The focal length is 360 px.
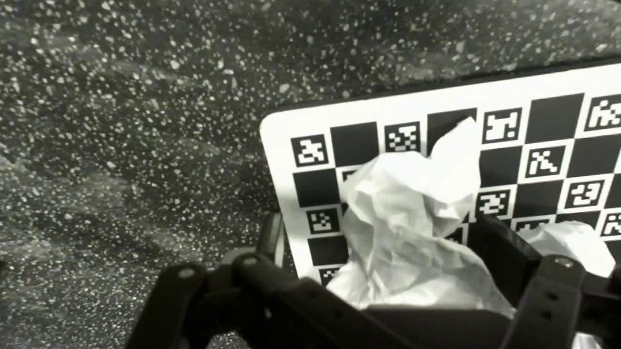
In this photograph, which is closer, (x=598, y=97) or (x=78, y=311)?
(x=598, y=97)

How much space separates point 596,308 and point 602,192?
0.07m

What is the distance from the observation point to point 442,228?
0.477ft

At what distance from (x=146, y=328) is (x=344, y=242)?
0.12 m

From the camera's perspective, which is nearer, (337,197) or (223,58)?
(223,58)

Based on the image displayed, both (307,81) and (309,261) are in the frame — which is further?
(309,261)

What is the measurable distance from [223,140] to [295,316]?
101mm

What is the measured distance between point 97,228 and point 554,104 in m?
0.23

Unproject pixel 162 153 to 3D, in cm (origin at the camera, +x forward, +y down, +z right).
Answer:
(17.0, -1.1, -7.1)

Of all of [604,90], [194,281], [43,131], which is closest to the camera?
[194,281]

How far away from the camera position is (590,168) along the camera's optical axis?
0.15m

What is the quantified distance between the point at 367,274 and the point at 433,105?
75mm

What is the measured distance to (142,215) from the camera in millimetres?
193

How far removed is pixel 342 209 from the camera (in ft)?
0.57

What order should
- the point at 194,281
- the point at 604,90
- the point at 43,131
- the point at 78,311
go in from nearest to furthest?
the point at 194,281 < the point at 604,90 < the point at 43,131 < the point at 78,311

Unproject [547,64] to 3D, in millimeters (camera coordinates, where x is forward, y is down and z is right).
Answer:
(140, -44, 93)

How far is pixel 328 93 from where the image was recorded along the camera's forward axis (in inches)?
5.93

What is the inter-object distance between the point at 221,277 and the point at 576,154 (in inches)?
5.96

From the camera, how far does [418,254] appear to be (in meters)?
0.14

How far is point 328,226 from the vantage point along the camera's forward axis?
18.1cm

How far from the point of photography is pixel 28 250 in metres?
0.21

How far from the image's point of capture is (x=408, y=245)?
14.3cm

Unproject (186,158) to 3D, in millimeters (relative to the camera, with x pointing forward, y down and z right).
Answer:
(171, -9, -60)
